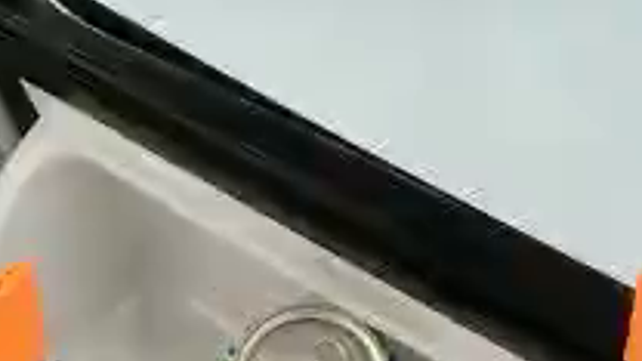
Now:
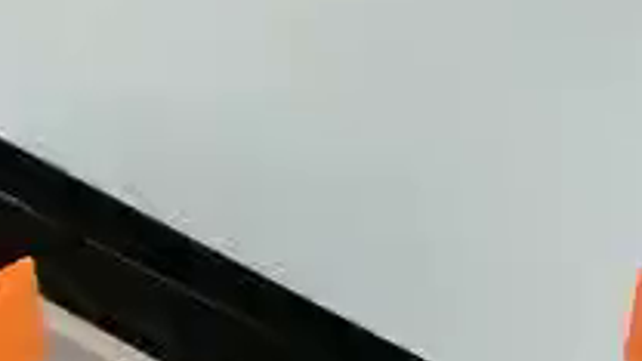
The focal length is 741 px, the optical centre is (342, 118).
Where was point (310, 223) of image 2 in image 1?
hidden
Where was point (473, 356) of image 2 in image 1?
out of view
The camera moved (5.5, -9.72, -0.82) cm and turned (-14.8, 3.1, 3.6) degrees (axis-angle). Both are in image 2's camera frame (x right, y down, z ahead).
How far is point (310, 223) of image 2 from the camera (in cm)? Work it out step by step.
In image 1: hidden, so can't triangulate
Depth ≈ 108.0 cm
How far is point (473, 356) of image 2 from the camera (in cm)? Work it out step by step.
In image 1: out of view, so can't triangulate
Depth ≈ 102.0 cm
